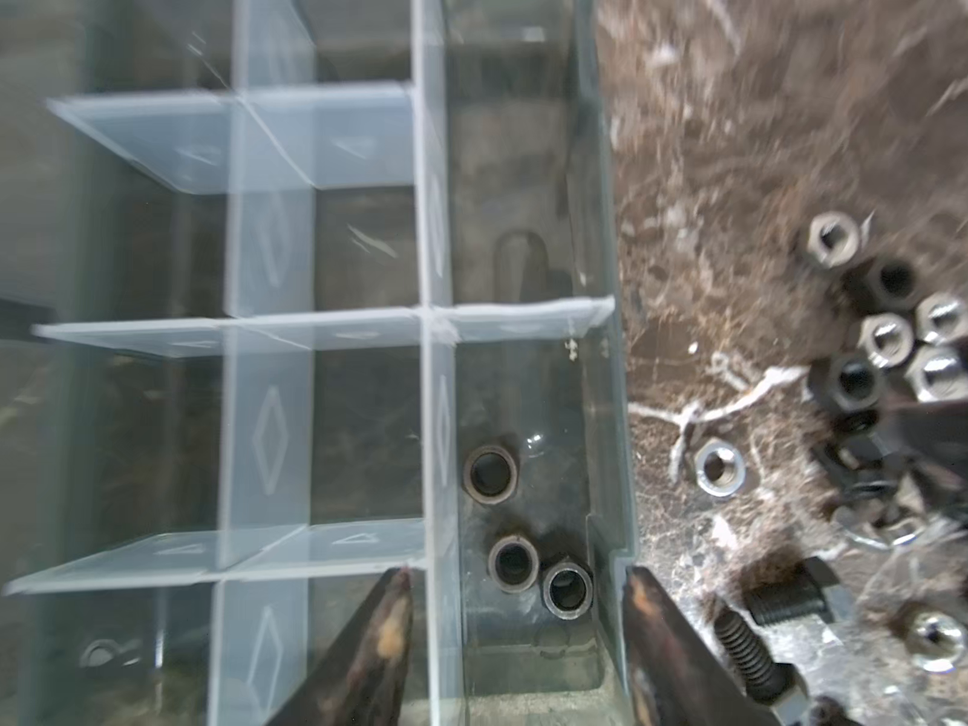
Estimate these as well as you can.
- Cropping in from just one edge, from which edge, bottom or top, would the black screw @ (812, 593) survive longer than the black nut @ (881, 283)?
- Top.
- Reading the photo as a north-up map, which of the black nut @ (881, 283) or the black screw @ (812, 593) would you reach first when walking in from its northern edge?
- The black nut.
